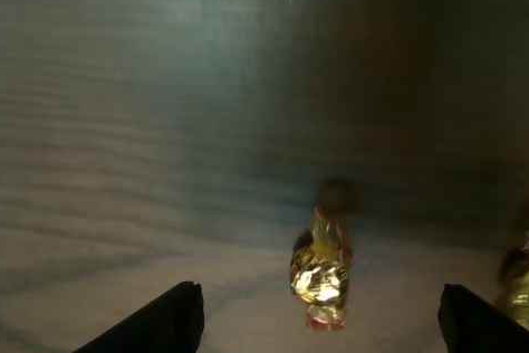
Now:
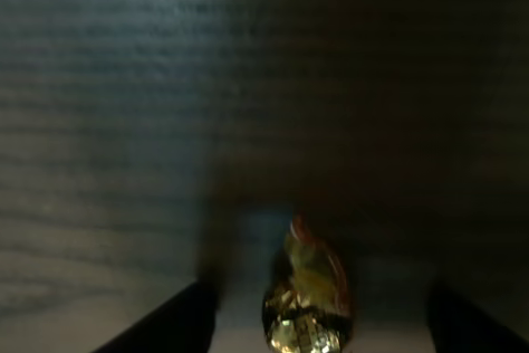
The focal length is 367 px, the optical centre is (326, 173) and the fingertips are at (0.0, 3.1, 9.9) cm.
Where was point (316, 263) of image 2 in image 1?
[329, 234]
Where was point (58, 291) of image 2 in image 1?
[148, 251]
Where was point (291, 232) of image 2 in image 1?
[315, 213]
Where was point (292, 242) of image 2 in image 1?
[314, 221]
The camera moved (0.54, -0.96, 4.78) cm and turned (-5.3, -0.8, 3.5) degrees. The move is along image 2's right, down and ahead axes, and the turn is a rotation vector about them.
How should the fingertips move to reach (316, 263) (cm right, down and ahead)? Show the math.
Match in image 1: (329, 234)
Lens distortion: small
Without the rotation = (329, 234) rotated by (5.3, 0.8, -3.5) degrees = (337, 199)
Disparity in y = 199 - 263 = -64 px
Pixels from centre = 199 - 173 = 26 px
Depth = (focal length * move down - pixels from centre * move ahead) / disparity = (367 * (-0.96) - 26 * 4.78) / (-64) = (-352.32 - 124.28) / (-64) = -476.6 / (-64) = 7.4 cm
Right of the camera = (x - centre x) * depth / focal length = (316 - 326) * 7.4 / 367 = -0.2 cm
Down from the camera = (y - centre y) * depth / focal length = (263 - 173) * 7.4 / 367 = 1.8 cm
From the fingertips = (right, down, depth) - fingertips = (-0.2, 1.8, 7.4) - (0.0, 3.1, 9.9) = (-0.2, -1.3, -2.5) cm
If I closed now, would that point be between the fingertips? no
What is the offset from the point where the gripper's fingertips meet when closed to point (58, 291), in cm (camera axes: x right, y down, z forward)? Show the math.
Match in image 1: (148, 251)
Lens distortion: small
Without the rotation = (148, 251) rotated by (5.3, 0.8, -3.5) degrees = (161, 226)
Disparity in x = 161 - 58 = 103 px
Pixels from centre = 161 - 326 = -165 px
Depth = (focal length * move right - pixels from centre * move ahead) / disparity = (367 * 0.54 - (-165) * 4.78) / 103 = (198.18 - (-788.7)) / 103 = 986.88 / 103 = 9.6 cm
Right of the camera = (x - centre x) * depth / focal length = (58 - 326) * 9.6 / 367 = -7.0 cm
Down from the camera = (y - centre y) * depth / focal length = (291 - 173) * 9.6 / 367 = 3.1 cm
From the fingertips = (right, down, depth) - fingertips = (-7.0, 3.1, 9.6) - (0.0, 3.1, 9.9) = (-7.0, 0.0, -0.3) cm
If I closed now, would that point be between the fingertips? no
